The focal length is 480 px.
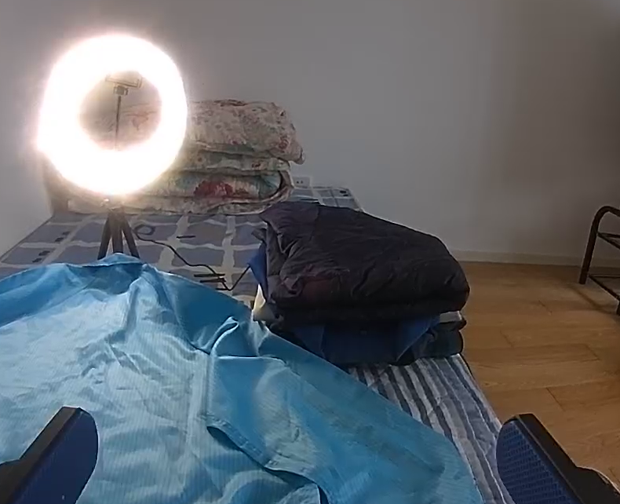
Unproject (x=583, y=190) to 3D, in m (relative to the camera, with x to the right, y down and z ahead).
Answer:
(1.384, -0.318, 2.171)

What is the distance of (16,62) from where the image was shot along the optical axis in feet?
3.461

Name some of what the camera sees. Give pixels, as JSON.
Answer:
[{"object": "lit ring light", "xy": [111, 115]}, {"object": "light blue long-sleeved jacket", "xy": [102, 416]}]

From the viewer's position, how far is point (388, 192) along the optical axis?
2.059 metres

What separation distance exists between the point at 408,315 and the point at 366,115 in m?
1.401

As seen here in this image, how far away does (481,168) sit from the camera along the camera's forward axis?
6.776ft

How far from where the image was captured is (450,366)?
2.268 feet

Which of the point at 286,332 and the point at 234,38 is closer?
the point at 286,332

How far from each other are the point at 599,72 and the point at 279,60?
1516 millimetres

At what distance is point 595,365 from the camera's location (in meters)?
1.556

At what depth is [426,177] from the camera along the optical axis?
205.3 cm

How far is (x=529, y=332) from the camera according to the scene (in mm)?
1723

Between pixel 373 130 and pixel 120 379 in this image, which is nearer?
pixel 120 379

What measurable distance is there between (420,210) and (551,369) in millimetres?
910

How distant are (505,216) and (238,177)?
1.363 m

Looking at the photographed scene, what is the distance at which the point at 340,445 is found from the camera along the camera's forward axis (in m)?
0.518

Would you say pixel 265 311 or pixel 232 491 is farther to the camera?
pixel 265 311

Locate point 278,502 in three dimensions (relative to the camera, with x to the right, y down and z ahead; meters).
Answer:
(-0.030, 0.248, 0.436)
